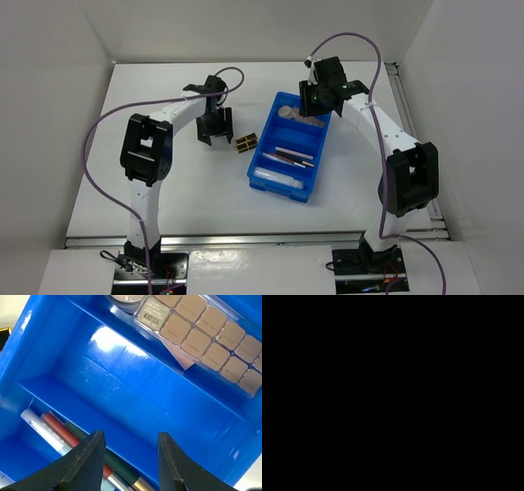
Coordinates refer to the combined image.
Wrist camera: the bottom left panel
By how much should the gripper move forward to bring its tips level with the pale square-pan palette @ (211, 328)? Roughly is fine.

about 12 centimetres

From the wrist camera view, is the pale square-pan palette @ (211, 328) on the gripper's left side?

no

